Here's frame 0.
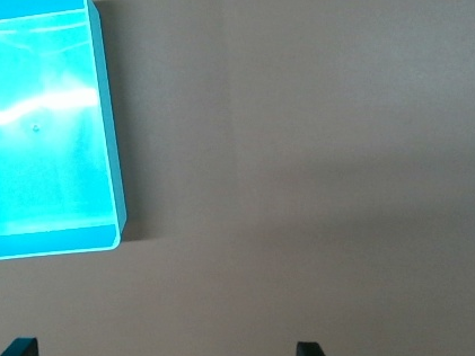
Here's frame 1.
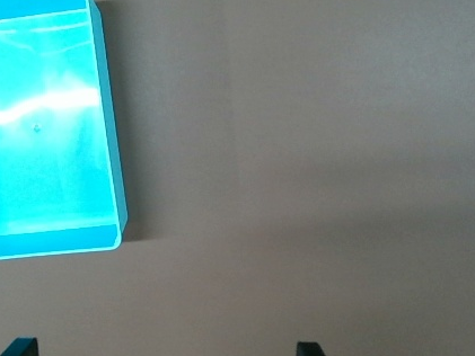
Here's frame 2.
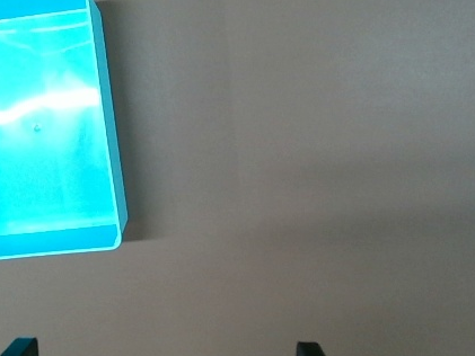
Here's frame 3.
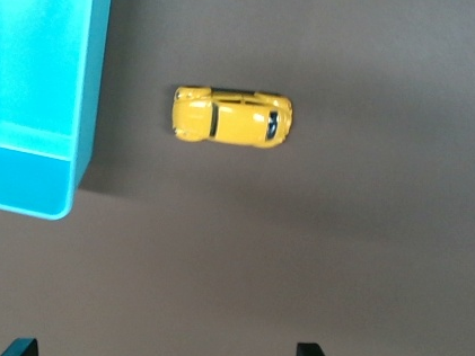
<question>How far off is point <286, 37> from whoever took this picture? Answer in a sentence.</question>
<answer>From the viewpoint of this photo, point <286, 37> is 386 millimetres away.</answer>
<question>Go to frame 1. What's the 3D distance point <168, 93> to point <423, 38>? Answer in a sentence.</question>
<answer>Taking depth into account, point <168, 93> and point <423, 38> are 351 millimetres apart.</answer>
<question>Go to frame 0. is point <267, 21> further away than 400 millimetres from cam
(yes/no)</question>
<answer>Yes.</answer>
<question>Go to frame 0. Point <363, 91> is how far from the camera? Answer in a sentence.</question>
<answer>In camera coordinates, point <363, 91> has a depth of 623 millimetres.</answer>
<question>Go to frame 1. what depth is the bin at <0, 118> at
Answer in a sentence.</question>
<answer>The photo places the bin at <0, 118> at a depth of 594 millimetres.</answer>
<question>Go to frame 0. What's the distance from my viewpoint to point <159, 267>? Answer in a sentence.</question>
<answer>The range from the camera to point <159, 267> is 633 millimetres.</answer>
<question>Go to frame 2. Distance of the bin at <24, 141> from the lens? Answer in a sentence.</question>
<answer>Measured from the camera, the bin at <24, 141> is 599 millimetres away.</answer>
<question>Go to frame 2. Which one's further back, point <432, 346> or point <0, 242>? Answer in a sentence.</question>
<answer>Of the two, point <432, 346> and point <0, 242>, the farther is point <432, 346>.</answer>
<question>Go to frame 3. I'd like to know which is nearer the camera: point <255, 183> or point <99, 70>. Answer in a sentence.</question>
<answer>In the comparison between point <255, 183> and point <99, 70>, the closer to the camera is point <99, 70>.</answer>
